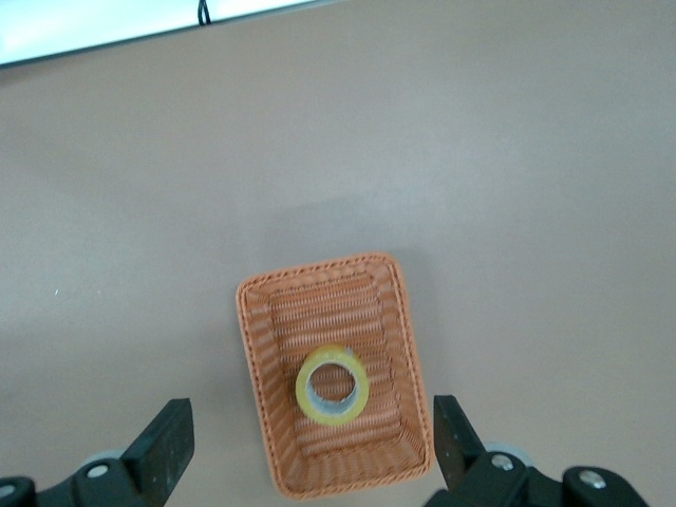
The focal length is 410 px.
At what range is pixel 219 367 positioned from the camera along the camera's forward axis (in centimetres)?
65.7

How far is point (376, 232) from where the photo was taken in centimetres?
64.5

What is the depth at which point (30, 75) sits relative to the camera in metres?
0.642

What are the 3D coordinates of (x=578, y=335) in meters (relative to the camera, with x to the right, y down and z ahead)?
(0.379, 0.128, 0.647)

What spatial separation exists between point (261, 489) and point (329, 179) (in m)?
0.516

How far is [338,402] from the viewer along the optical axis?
2.140ft

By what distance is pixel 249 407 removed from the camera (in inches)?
25.96

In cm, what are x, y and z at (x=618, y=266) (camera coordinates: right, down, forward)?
(44.0, 1.8, 64.1)

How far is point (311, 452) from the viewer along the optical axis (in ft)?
2.160

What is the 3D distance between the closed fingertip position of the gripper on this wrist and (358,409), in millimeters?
488

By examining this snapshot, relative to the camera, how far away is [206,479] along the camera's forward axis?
664mm

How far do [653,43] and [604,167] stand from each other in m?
0.200

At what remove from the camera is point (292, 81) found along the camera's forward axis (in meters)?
0.637

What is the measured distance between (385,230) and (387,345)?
7.16 inches

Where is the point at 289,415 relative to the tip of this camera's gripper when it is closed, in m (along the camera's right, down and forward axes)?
(-0.070, 0.195, 0.484)

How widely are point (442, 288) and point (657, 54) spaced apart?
1.609ft

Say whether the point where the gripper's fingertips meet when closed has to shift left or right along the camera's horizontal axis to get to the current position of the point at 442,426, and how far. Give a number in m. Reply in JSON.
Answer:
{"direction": "right", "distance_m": 0.044}

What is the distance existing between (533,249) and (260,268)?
434mm

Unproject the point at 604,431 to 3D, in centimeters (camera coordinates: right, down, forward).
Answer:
(42.6, 28.4, 65.2)

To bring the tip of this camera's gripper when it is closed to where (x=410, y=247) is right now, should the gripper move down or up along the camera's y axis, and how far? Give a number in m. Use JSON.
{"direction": "up", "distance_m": 0.072}

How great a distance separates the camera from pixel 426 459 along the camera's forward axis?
59.7 cm

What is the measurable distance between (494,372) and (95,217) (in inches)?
26.99
